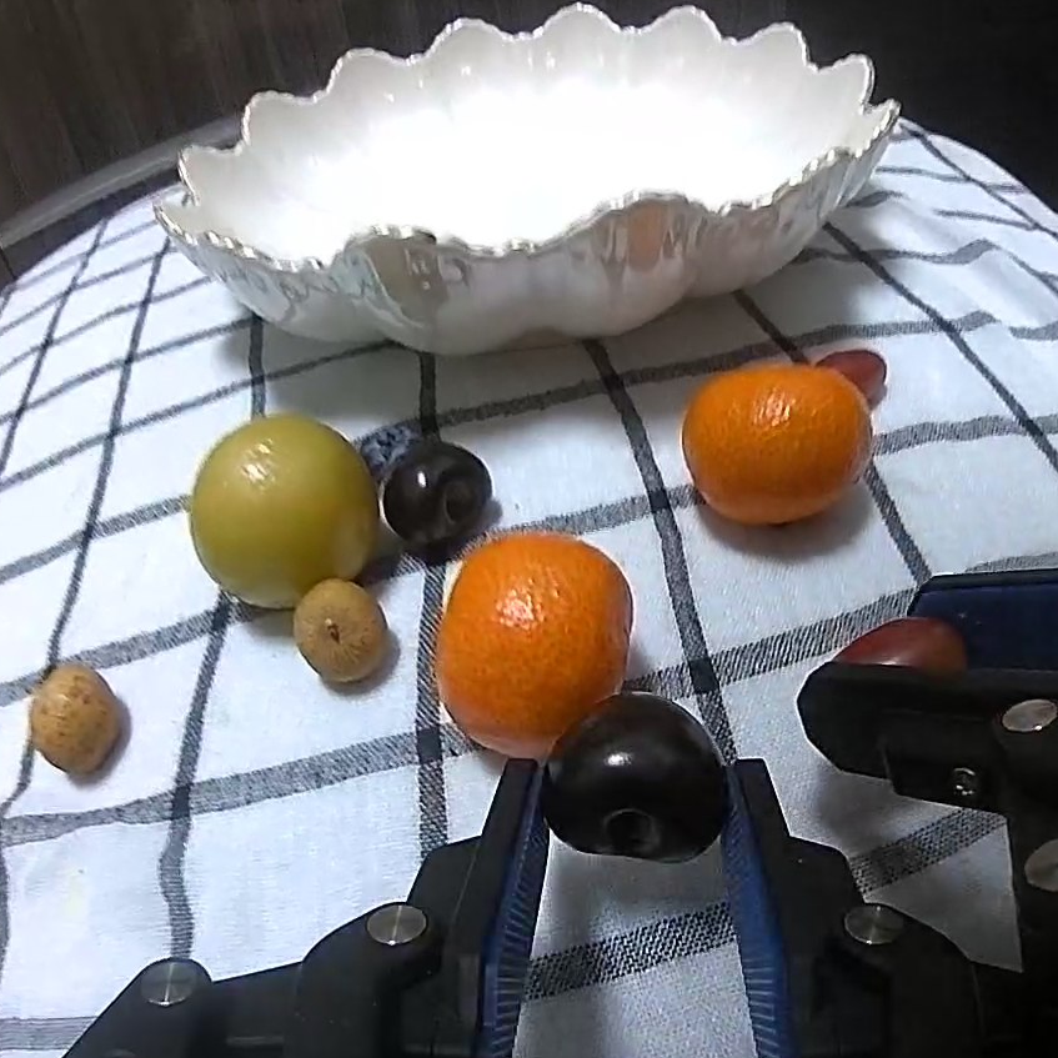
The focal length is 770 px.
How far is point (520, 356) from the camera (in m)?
0.244
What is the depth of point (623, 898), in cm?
13.8
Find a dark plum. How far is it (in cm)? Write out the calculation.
Location: (637, 781)
Endpoints: (545, 765), (726, 787)
Size in pixels = sqrt((726 - 545)^2 + (787 - 765)^2) = 182 px
Real size ≈ 2.7 cm
Distance from the camera = focal length * real size / size in pixels = 770 * 2.7 / 182 = 11.4 cm
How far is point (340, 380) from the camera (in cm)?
24.2
